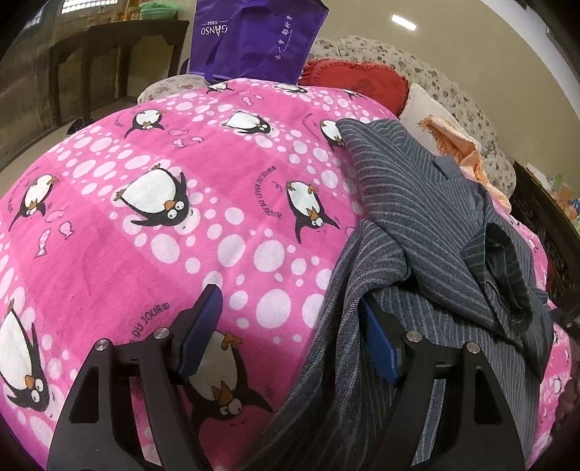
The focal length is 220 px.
I want to know how far the surface at (332, 145) is from the camera. Roughly is fine. Reply in plain English.
The camera sees the surface at (332, 145) at a depth of 24 cm.
Looking from the camera, how much further away is the surface at (443, 90) than the surface at (247, 128)? Roughly is fine. Reply in plain English.
The difference in camera distance, the surface at (443, 90) minus the surface at (247, 128), is 41 cm.
Less than 21 cm between the lens and the surface at (348, 300)? (yes/no)
yes
From where the camera sits, does the surface at (372, 171) lie nearer than the surface at (358, 126)? (yes/no)
yes
